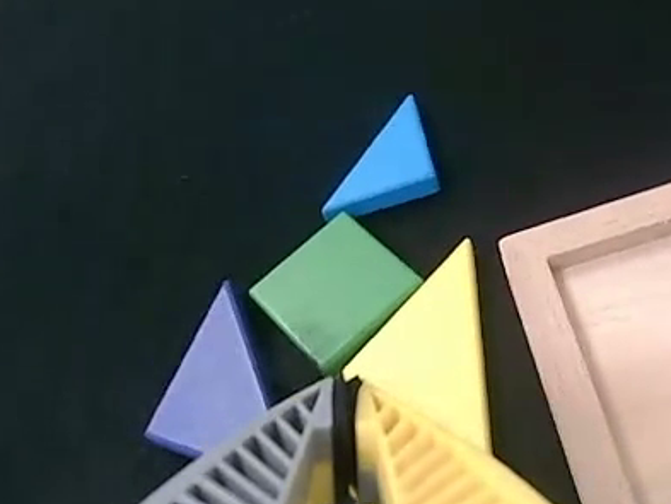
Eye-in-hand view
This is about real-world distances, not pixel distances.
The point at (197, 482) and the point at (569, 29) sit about 7 in from each other.
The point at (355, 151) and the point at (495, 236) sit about 2 in from each other.
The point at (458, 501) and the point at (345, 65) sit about 7 in from each other.
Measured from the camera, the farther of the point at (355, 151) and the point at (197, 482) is the point at (355, 151).
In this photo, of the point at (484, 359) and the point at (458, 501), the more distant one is the point at (484, 359).
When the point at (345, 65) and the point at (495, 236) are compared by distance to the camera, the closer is the point at (495, 236).
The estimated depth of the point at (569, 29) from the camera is 9 in.
